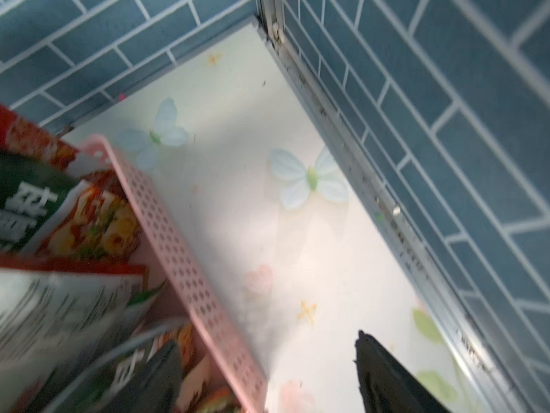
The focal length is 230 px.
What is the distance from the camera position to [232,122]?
34.4 cm

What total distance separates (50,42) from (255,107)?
0.276 m

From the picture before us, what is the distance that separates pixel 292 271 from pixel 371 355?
0.684 feet

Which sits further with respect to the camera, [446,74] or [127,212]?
[127,212]

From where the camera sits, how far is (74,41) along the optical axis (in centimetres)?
30.4

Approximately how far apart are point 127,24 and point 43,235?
29.4 centimetres

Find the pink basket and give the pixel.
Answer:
(173, 250)

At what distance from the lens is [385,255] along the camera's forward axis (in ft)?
0.933

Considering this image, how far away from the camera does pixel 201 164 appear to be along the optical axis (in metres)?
0.332

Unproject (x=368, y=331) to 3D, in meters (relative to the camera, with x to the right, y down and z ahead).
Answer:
(0.106, 0.133, 0.267)

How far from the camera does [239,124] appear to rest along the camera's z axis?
0.342m

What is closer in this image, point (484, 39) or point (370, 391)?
point (370, 391)

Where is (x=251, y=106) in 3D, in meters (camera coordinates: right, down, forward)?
(-0.036, -0.138, 0.347)

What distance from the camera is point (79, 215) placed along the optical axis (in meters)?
0.208

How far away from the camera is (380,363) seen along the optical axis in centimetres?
7.6

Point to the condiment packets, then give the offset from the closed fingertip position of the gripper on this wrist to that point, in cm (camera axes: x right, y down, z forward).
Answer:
(20, 200), offset (-18.7, -5.8, 7.0)

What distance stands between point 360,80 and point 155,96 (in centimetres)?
30.5

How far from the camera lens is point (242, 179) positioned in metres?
0.322
